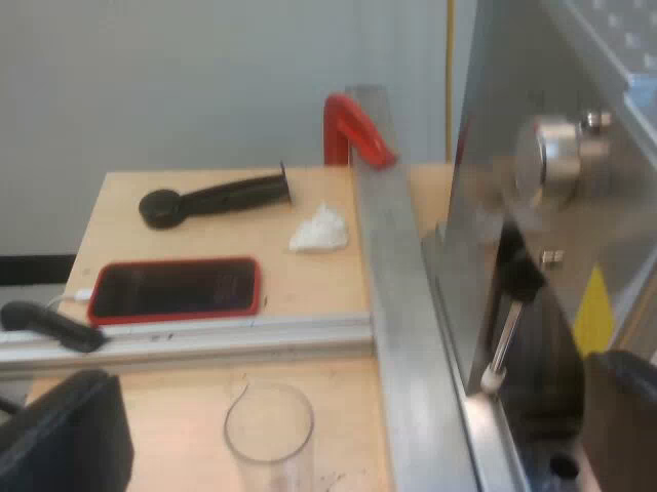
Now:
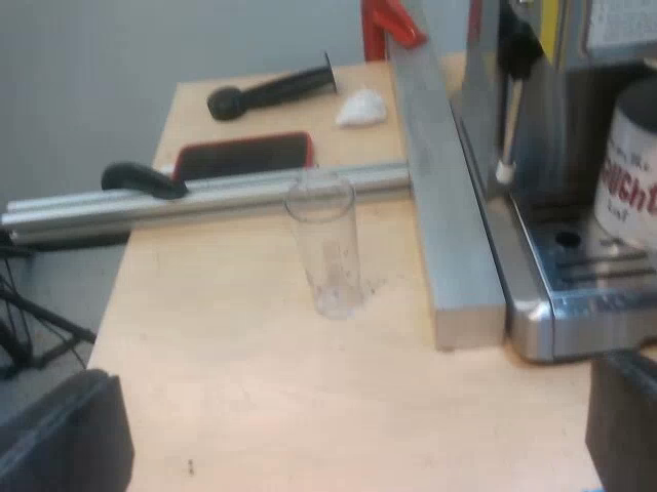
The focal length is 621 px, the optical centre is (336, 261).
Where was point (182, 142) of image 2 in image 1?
[105, 259]
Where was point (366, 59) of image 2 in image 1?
[326, 163]
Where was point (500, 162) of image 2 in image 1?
[488, 368]
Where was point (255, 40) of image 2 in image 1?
[201, 96]
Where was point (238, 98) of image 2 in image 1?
[177, 204]
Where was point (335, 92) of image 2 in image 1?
[289, 202]
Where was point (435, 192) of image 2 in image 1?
[406, 375]
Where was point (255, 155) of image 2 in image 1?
[192, 285]
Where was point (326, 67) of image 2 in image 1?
[281, 175]
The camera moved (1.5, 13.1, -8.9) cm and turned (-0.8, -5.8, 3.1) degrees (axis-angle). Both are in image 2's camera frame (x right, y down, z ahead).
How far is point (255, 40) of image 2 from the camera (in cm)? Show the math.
Same point in image 1: (201, 96)
Lens distortion: small
Corrected for the turn = (201, 96) rotated by (0.8, 5.8, -3.1) degrees = (256, 95)
Parallax in y = 95 - 40 = 55 px
Pixels from centre = 95 - 261 = -166 px
Depth = (focal length * move down - pixels from centre * move ahead) / parallax = (621 * 13.1 - (-166) * (-8.9)) / 55 = (8135.1 - 1477.4) / 55 = 6657.7 / 55 = 121.0 cm
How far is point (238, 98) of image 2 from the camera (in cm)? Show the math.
Same point in image 1: (177, 204)
Lens distortion: small
Corrected for the turn = (177, 204) rotated by (0.8, 5.8, -3.1) degrees = (239, 203)
Parallax in y = 203 - 98 = 105 px
Pixels from centre = 203 - 261 = -58 px
Depth = (focal length * move down - pixels from centre * move ahead) / parallax = (621 * 13.1 - (-58) * (-8.9)) / 105 = (8135.1 - 516.2) / 105 = 7618.9 / 105 = 72.6 cm
